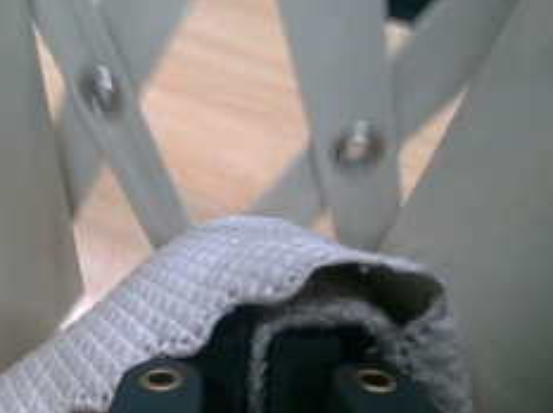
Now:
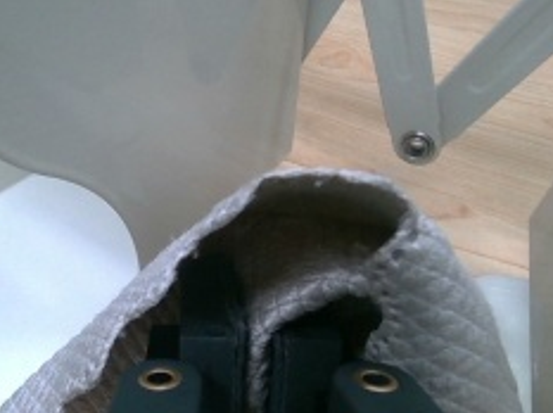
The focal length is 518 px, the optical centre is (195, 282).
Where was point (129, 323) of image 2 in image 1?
moved
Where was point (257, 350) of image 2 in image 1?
moved
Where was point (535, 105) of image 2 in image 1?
hidden
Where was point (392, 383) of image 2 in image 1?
on the gripper
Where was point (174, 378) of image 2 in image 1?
on the gripper
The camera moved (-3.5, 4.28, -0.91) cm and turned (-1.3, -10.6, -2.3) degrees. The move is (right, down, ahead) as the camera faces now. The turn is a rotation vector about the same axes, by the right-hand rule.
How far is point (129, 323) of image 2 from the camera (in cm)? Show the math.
Match in image 1: it moved, so can't triangulate
Depth ≈ 9.4 cm
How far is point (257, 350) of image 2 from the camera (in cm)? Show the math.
Match in image 1: it moved, so can't triangulate
Depth ≈ 8.6 cm
